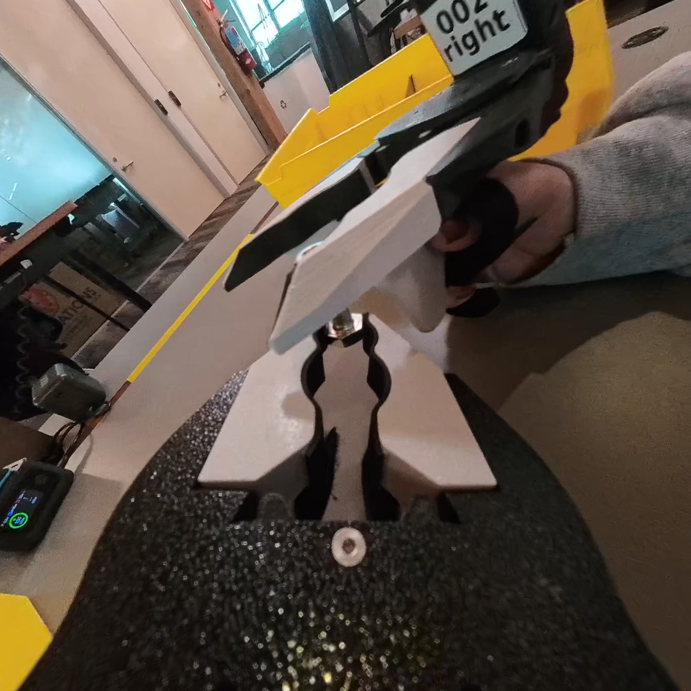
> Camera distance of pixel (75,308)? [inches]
120.9 in
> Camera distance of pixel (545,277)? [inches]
6.7 in
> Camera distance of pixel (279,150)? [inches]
13.6 in
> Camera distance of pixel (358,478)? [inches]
6.8 in
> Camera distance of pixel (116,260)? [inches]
130.7 in
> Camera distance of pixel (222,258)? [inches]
21.2 in
